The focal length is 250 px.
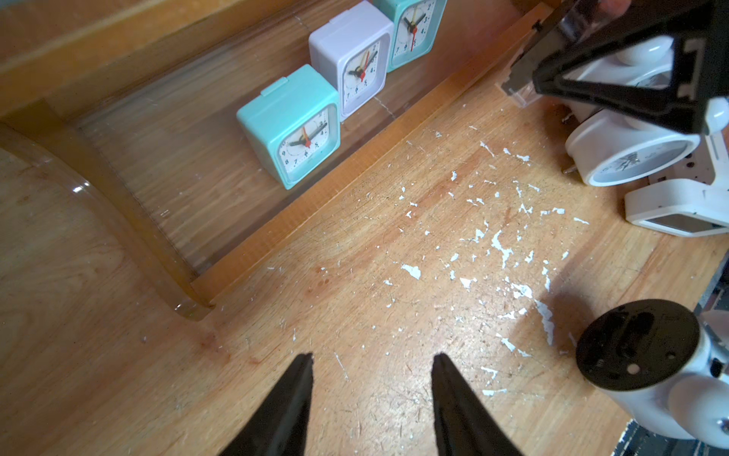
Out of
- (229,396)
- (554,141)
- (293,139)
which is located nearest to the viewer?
(293,139)

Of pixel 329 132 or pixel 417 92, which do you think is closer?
pixel 329 132

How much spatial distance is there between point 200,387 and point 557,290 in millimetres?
318

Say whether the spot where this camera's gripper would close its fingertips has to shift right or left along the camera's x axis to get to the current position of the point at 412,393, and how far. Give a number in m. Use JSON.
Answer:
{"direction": "right", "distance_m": 0.036}

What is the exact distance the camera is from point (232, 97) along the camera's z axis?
234 mm

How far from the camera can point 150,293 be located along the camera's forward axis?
0.621ft

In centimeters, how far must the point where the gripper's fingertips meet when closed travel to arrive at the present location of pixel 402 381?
13.6

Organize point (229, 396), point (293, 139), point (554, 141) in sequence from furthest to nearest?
1. point (554, 141)
2. point (229, 396)
3. point (293, 139)

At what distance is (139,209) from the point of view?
0.631ft

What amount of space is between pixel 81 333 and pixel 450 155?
32.7 cm

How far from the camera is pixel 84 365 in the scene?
173 millimetres

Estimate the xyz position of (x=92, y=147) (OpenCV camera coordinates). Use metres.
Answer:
(-0.219, -0.054, 0.202)

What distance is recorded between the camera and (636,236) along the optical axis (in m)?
0.286

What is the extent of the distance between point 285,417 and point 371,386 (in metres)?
0.160

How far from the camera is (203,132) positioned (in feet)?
0.727

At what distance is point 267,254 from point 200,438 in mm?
125

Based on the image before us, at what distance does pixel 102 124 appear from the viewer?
0.208 m

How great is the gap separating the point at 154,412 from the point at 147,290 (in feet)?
0.255

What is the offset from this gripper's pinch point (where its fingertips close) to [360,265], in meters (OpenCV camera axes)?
(-0.006, -0.014, 0.127)

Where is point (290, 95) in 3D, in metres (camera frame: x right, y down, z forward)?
(-0.049, -0.074, 0.161)

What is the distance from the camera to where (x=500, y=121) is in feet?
0.941

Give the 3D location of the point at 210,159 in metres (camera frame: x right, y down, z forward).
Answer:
(-0.135, -0.049, 0.218)

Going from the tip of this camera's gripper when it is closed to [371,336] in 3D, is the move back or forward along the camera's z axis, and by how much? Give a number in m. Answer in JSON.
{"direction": "forward", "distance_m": 0.116}

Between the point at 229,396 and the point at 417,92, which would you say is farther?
the point at 417,92

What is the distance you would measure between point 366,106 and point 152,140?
18.9 centimetres

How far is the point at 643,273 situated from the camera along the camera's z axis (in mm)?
277

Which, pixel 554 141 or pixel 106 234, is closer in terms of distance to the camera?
pixel 106 234
